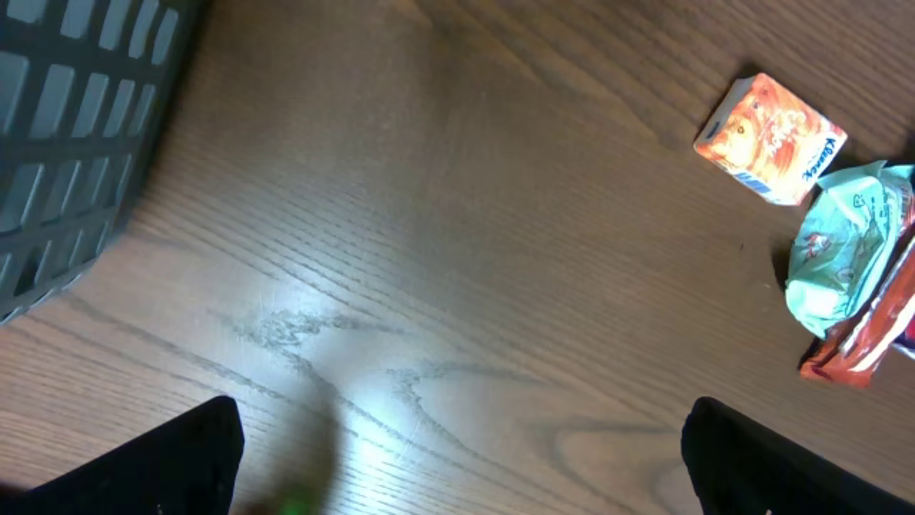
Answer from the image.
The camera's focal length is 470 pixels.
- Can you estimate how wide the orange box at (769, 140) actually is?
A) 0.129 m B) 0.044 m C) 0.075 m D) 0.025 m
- C)
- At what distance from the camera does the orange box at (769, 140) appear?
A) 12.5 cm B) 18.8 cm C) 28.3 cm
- C)
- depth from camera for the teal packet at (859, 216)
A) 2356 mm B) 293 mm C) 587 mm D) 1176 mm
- B)
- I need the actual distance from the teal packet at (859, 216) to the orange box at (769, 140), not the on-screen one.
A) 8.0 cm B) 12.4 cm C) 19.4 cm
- A)
